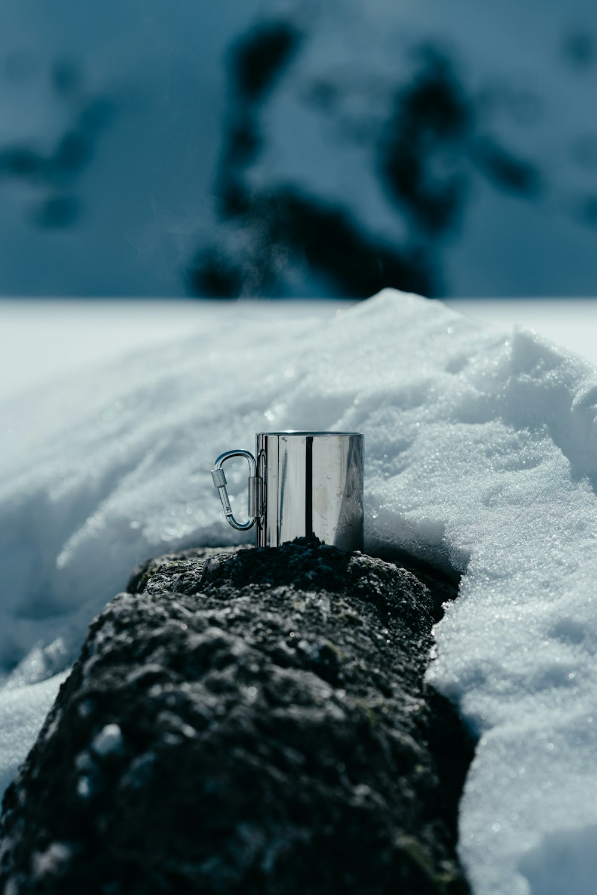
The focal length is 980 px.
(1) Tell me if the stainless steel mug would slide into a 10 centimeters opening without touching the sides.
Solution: Yes
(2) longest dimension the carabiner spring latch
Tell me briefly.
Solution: About 5.8 centimeters.
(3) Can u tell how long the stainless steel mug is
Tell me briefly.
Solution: My estimate is 10.5 centimeters.
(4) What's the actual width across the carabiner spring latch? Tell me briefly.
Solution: Around 3.2 centimeters, I'd say.
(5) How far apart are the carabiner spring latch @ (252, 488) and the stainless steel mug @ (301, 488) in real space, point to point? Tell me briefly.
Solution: Best guess: 4.4 centimeters.
